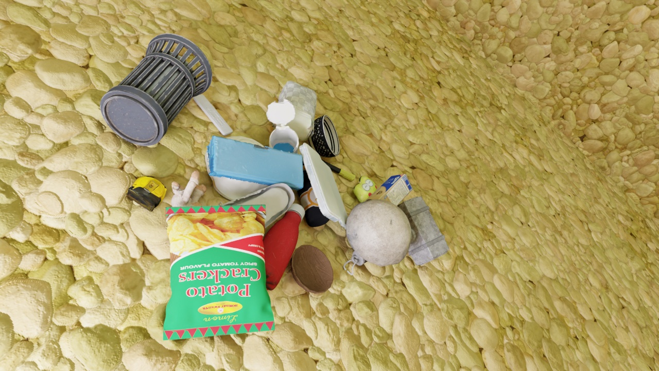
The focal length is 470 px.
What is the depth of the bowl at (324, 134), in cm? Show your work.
Edges: (324, 115), (324, 157)
Real span across the view: about 12.0 cm
Span in pixels = 157 - 115 = 42 px
Distance = focal length * real span / span in pixels = 470 * 12.0 / 42 = 134.3 cm
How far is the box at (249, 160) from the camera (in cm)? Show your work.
Edges: (207, 154), (303, 170)
Real span across the view: about 22.4 cm
Span in pixels = sqrt((303 - 207)^2 + (170 - 154)^2) = 97 px
Distance = focal length * real span / span in pixels = 470 * 22.4 / 97 = 108.5 cm
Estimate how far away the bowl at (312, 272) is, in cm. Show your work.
Edges: (312, 245), (312, 293)
Real span across the view: about 10.8 cm
Span in pixels = 293 - 245 = 48 px
Distance = focal length * real span / span in pixels = 470 * 10.8 / 48 = 105.8 cm
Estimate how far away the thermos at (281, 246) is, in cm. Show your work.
Edges: (300, 205), (267, 289)
Real span across the view: about 20.1 cm
Span in pixels = sqrt((300 - 267)^2 + (289 - 205)^2) = 90 px
Distance = focal length * real span / span in pixels = 470 * 20.1 / 90 = 105.0 cm
